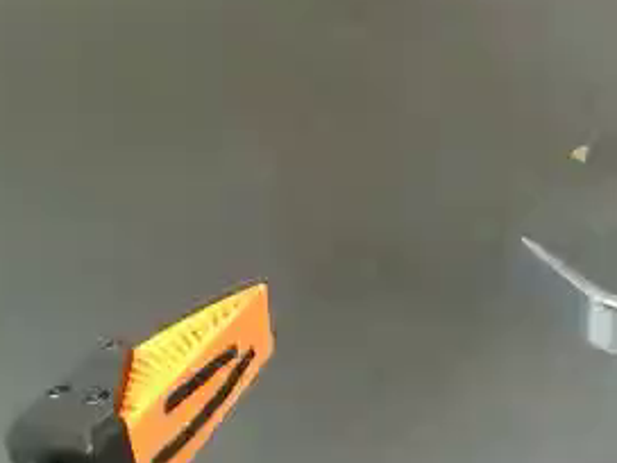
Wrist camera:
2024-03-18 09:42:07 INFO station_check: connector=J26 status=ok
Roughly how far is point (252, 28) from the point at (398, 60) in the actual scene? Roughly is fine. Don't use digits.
Five centimetres
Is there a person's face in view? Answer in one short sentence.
No, there is no face in view.
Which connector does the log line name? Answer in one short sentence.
The log line names connector J26.
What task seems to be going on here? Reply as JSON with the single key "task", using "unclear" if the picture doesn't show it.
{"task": "unclear"}
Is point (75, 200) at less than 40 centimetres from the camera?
Yes
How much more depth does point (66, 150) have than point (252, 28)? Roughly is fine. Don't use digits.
Three centimetres
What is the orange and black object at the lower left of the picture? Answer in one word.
Gripper
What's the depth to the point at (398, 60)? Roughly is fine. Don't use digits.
Nineteen centimetres
